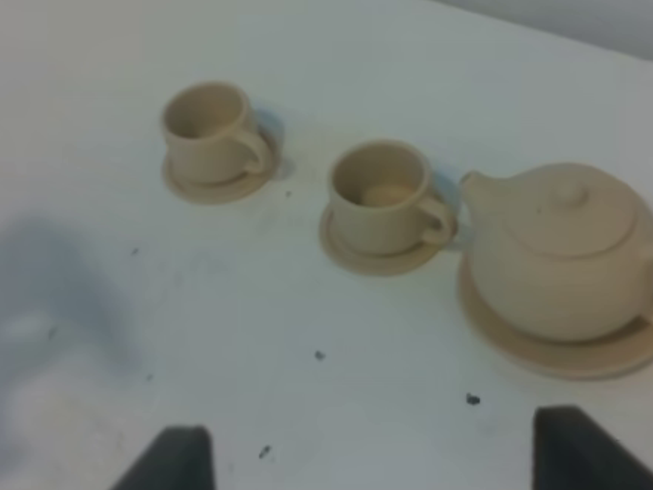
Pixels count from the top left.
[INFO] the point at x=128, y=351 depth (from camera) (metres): 0.48
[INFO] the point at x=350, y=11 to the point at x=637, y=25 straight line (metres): 0.20
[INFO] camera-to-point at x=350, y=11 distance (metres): 0.64
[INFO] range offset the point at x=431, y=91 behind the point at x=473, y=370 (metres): 0.14
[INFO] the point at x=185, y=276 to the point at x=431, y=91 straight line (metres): 0.20
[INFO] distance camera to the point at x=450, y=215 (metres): 0.47
